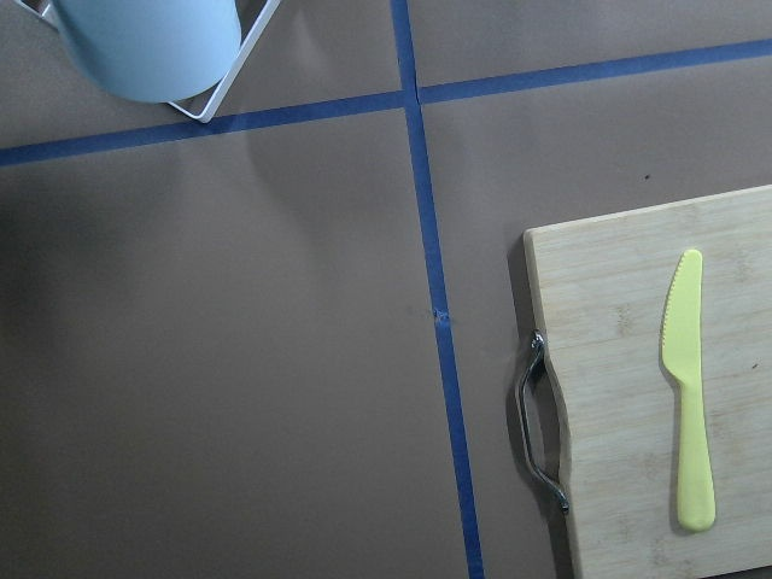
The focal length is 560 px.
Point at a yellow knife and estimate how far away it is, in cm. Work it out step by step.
Pixel: (685, 385)
Edges: (679, 261), (693, 531)
Size in pixels = √((693 - 679)² + (531 - 261)²) = 270 px
Actual size ≈ 16.8 cm
Distance = focal length × actual size / size in pixels = 560 × 16.8 / 270 = 34.8 cm
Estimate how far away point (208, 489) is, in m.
0.352
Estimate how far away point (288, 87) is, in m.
0.334
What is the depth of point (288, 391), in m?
0.349
